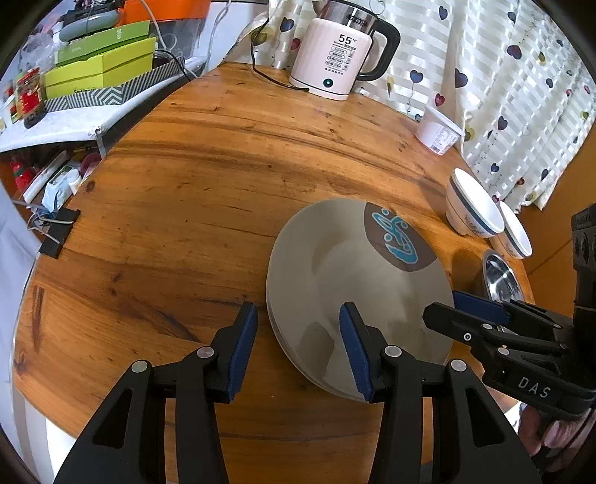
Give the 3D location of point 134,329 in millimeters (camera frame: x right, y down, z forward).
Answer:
(-103, 51, 113)

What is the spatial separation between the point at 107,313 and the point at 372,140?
0.41m

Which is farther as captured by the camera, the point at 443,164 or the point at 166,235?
the point at 443,164

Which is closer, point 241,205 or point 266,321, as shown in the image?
point 266,321

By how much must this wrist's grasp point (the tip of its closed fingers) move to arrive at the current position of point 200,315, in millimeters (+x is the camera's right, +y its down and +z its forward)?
(-61, 7, 2)

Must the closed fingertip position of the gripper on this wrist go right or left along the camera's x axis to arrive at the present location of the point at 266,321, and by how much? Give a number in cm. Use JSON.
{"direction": "left", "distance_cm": 1.9}

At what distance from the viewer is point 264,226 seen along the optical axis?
18.3 cm

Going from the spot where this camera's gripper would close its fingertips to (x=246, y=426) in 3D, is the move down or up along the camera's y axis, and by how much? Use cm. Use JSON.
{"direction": "down", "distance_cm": 6.9}

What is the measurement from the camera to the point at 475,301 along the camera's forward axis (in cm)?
13.9

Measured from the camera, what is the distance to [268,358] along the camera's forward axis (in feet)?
0.43

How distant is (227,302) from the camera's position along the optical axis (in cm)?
14.2

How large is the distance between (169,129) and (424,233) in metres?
0.34

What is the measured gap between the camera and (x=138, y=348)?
0.11 metres

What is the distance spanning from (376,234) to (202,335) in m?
0.15

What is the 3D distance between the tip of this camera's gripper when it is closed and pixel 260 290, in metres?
0.03

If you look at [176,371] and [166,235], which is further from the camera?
[166,235]

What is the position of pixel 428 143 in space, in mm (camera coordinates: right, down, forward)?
(305, -246, 422)

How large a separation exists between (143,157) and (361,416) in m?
0.30

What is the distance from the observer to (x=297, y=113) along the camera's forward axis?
0.32 meters

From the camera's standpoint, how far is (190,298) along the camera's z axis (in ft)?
0.45

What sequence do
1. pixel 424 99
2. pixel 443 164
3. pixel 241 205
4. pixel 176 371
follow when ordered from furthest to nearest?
pixel 424 99
pixel 443 164
pixel 241 205
pixel 176 371

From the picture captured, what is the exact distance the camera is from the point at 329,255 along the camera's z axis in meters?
0.16

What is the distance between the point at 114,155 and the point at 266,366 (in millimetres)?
262

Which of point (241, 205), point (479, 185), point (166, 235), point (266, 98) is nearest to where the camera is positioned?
point (166, 235)

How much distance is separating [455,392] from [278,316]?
0.294ft

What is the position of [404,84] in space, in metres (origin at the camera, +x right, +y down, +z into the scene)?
(0.335, -0.512, 0.514)

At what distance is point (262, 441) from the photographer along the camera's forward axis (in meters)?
0.10
